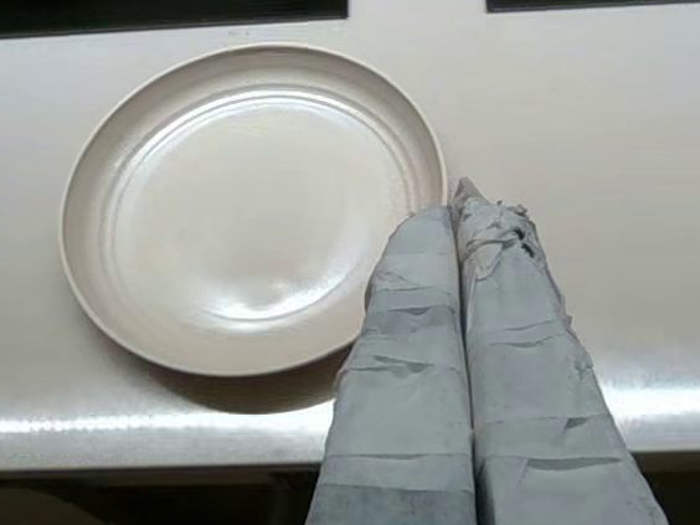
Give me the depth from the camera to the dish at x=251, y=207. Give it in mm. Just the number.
424
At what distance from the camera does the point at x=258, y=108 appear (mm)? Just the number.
450
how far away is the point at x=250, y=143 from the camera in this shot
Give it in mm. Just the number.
442
